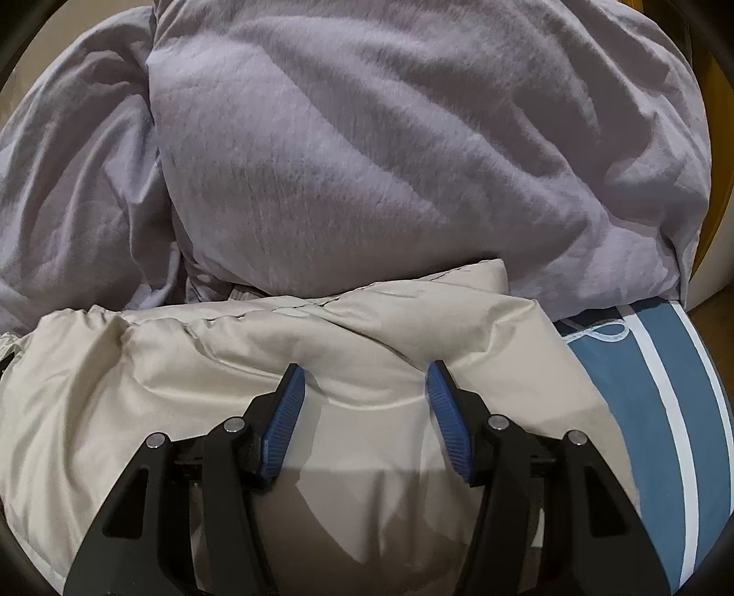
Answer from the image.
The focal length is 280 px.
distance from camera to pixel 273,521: 6.7 centimetres
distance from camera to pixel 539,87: 8.5 centimetres
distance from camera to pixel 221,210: 13.5 centimetres
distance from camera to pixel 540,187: 11.5 centimetres
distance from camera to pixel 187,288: 20.8 centimetres
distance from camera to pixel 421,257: 14.1 centimetres
